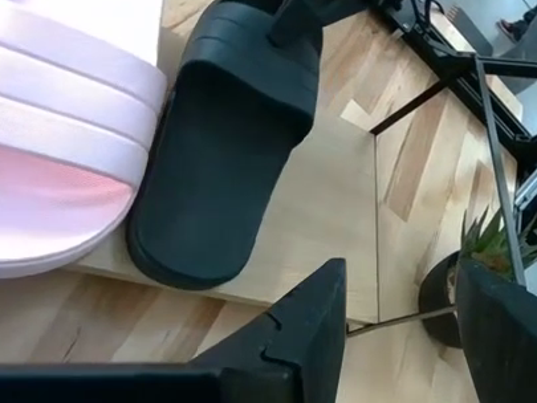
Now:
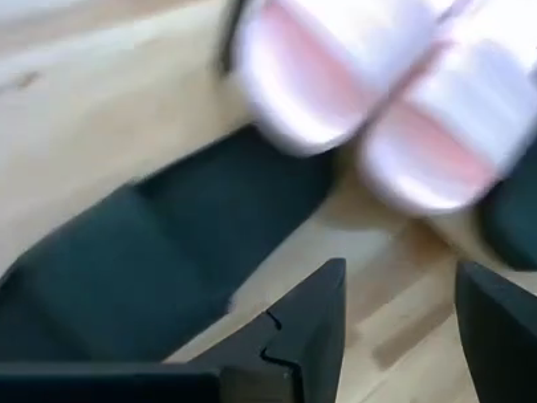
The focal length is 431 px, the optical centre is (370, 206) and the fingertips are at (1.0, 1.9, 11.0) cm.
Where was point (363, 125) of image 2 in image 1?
out of view
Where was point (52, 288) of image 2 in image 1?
out of view
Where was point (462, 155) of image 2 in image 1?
[61, 169]
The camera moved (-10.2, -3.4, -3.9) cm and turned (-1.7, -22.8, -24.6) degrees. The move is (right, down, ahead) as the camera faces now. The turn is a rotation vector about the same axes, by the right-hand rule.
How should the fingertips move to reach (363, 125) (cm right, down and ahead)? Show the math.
In image 1: out of view, so can't triangulate
Estimated depth ≈ 28.3 cm
Right of the camera = (x - centre x) * depth / focal length = (363 - 370) * 28.3 / 431 = -0.5 cm
Down from the camera = (y - centre y) * depth / focal length = (125 - 206) * 28.3 / 431 = -5.3 cm
Offset = (right, down, depth) - fingertips = (-0.5, -5.3, 28.3) - (1.0, 1.9, 11.0) = (-1.5, -7.2, 17.3) cm
Would the fingertips close on that exact spot? no
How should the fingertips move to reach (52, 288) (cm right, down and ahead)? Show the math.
In image 1: out of view, so can't triangulate
Estimated depth ≈ 22.3 cm
Right of the camera ≈ -16.7 cm
Down from the camera ≈ 4.3 cm
Offset = (right, down, depth) - fingertips = (-16.7, 4.3, 22.3) - (1.0, 1.9, 11.0) = (-17.7, 2.4, 11.3) cm
Would the fingertips close on that exact spot? no
